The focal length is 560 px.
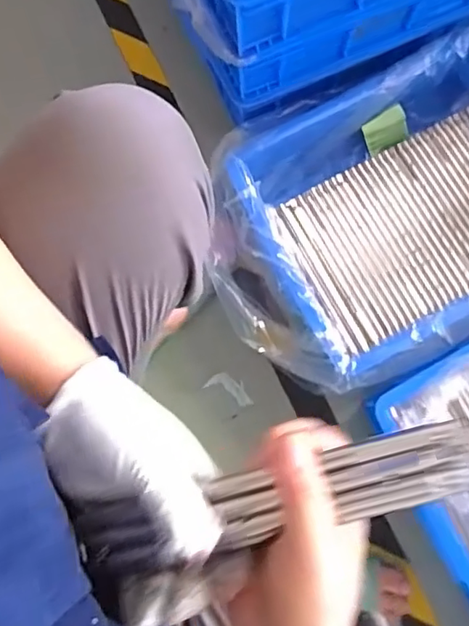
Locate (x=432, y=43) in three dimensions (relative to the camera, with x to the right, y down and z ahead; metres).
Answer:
(0.262, -0.360, 0.689)

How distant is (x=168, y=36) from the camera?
38.45 inches

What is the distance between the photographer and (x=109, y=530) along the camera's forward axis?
31.4 centimetres

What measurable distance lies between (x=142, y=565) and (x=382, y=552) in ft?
1.648

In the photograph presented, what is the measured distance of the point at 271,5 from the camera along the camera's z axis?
0.512 meters

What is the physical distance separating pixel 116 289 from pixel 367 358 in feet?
1.180

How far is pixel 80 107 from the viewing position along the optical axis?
1.215ft

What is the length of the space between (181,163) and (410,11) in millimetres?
457

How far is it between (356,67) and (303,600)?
0.649 m

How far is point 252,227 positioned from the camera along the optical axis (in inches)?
26.44

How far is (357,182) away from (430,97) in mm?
183

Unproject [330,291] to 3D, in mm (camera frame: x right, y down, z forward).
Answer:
(122, -35, 703)

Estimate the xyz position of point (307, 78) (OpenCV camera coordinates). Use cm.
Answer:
(9.7, -31.5, 69.8)

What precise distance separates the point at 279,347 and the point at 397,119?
357 millimetres

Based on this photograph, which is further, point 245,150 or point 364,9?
point 245,150

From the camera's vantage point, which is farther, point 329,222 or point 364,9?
point 329,222

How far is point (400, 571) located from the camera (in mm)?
718

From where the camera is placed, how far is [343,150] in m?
0.751

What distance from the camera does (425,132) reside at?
710 mm

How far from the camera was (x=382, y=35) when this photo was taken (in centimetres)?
67.4
